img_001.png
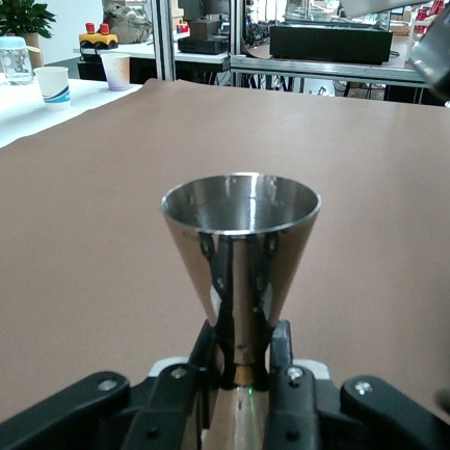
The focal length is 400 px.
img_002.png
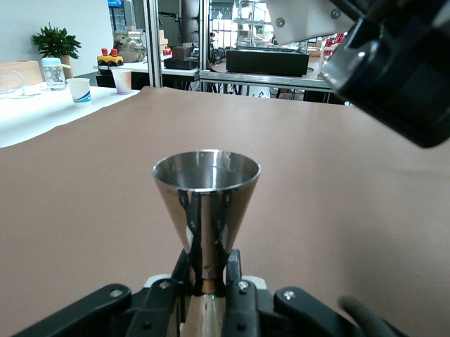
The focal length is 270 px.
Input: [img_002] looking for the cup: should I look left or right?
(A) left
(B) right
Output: A
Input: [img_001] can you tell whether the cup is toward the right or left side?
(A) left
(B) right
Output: A
